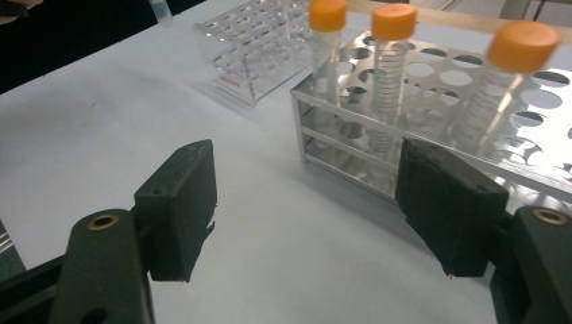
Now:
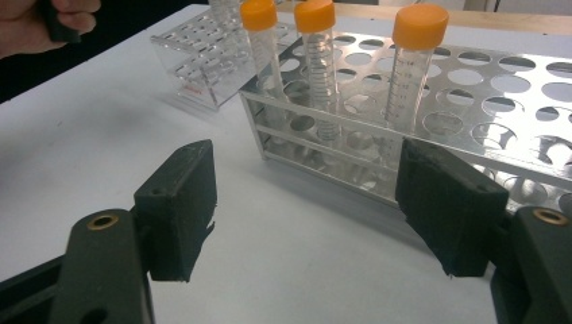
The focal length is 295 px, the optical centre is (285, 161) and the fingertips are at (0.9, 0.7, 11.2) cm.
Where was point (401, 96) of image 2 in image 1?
[482, 118]
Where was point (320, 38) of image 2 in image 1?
[396, 47]
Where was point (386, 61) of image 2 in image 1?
[452, 74]
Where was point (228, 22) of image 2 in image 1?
[273, 15]
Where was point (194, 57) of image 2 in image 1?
[235, 48]
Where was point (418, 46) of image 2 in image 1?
[520, 68]
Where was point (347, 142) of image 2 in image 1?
[397, 154]
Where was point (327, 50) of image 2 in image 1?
[401, 60]
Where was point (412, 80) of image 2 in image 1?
[497, 102]
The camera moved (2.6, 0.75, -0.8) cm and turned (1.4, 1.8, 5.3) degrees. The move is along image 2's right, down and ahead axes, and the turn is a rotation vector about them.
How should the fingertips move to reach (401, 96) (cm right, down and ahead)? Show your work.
Match in image 1: (482, 118)
Lens distortion: small
With the camera's turn undone = (482, 118) rotated by (-1.4, -1.8, -5.3) degrees = (464, 109)
Disparity in x = 464 - 401 = 63 px
Pixels from centre = 464 - 285 = 179 px
Depth = (focal length * move right - pixels from centre * move ahead) / disparity = (295 * 2.6 - 179 * (-0.8)) / 63 = (767 - (-143.2)) / 63 = 910.2 / 63 = 14.4 cm
Right of the camera = (x - centre x) * depth / focal length = (401 - 285) * 14.4 / 295 = 5.7 cm
Down from the camera = (y - centre y) * depth / focal length = (96 - 161) * 14.4 / 295 = -3.2 cm
From the fingertips = (right, down, depth) - fingertips = (5.7, -3.2, 14.4) - (0.9, 0.7, 11.2) = (4.8, -3.9, 3.2) cm
Between the fingers? no
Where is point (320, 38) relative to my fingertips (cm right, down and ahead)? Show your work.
Match in image 1: (396, 47)
Lens distortion: small
With the camera's turn undone = (396, 47) rotated by (-1.4, -1.8, -5.3) degrees = (374, 47)
Disparity in x = 374 - 320 = 54 px
Pixels from centre = 374 - 285 = 89 px
Depth = (focal length * move right - pixels from centre * move ahead) / disparity = (295 * 2.6 - 89 * (-0.8)) / 54 = (767 - (-71.2)) / 54 = 838.2 / 54 = 15.5 cm
Right of the camera = (x - centre x) * depth / focal length = (320 - 285) * 15.5 / 295 = 1.8 cm
Down from the camera = (y - centre y) * depth / focal length = (38 - 161) * 15.5 / 295 = -6.5 cm
From the fingertips = (right, down, depth) - fingertips = (1.8, -6.5, 15.5) - (0.9, 0.7, 11.2) = (0.9, -7.2, 4.3) cm
Between the fingers? no
